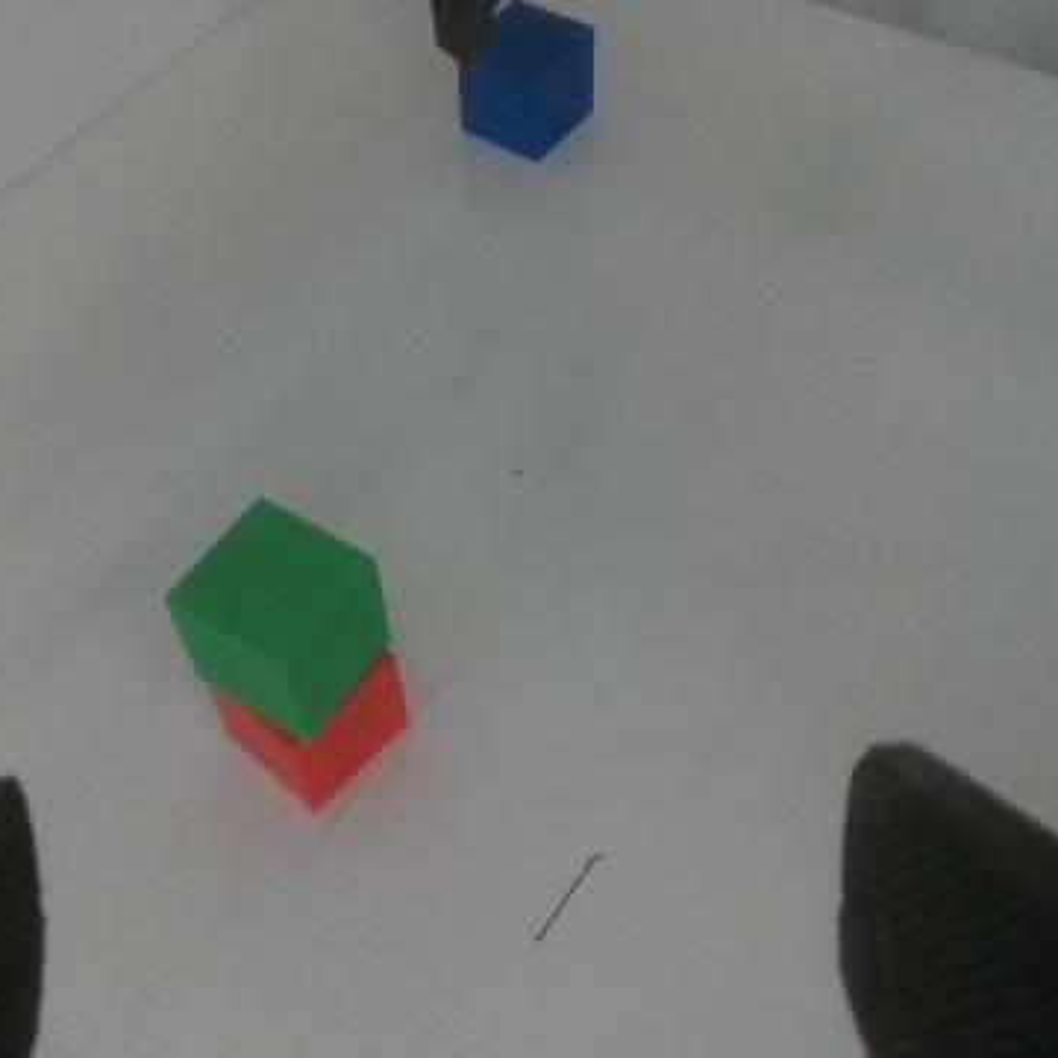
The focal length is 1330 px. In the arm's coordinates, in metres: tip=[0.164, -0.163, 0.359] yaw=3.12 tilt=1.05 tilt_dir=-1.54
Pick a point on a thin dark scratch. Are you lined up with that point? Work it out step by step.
Thin dark scratch: at (598, 853)
Spot straight below the gripper: below the image
Error right in the image ~ 0.031 m
Error up in the image ~ 0.161 m
Image right, in the arm's axes = (cos(yaw), sin(yaw)) = (cos(3.12), sin(3.12)) = (-1.000, 0.022)
Image up, in the arm's axes = (-sin(yaw), cos(yaw)) = (-0.022, -1.000)
Move = error right * image right + error up * image up = 0.031 * (-1.000, 0.022) + 0.161 * (-0.022, -1.000) = (-0.035, -0.160) m
Goal = tip + move = (0.164, -0.163) + (-0.035, -0.160) = (0.129, -0.323) m
Length of the move = sqrt((-0.035)**2 + (-0.160)**2) = 0.164 m
Lined up (within 0.02 m)? 0.164 >= 0.02, so no
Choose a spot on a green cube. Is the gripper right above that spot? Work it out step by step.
Green cube: at (277, 606)
Spot straight below the gripper: below the image
Error right in the image ~ -0.066 m
Error up in the image ~ 0.196 m
Image right, in the arm's axes = (cos(yaw), sin(yaw)) = (cos(3.12), sin(3.12)) = (-1.000, 0.022)
Image up, in the arm's axes = (-sin(yaw), cos(yaw)) = (-0.022, -1.000)
Move = error right * image right + error up * image up = -0.066 * (-1.000, 0.022) + 0.196 * (-0.022, -1.000) = (0.062, -0.197) m
Goal = tip + move = (0.164, -0.163) + (0.062, -0.197) = (0.226, -0.360) m
Length of the move = sqrt(0.062**2 + (-0.197)**2) = 0.207 m
Lined up (within 0.02 m)? 0.207 >= 0.02, so no
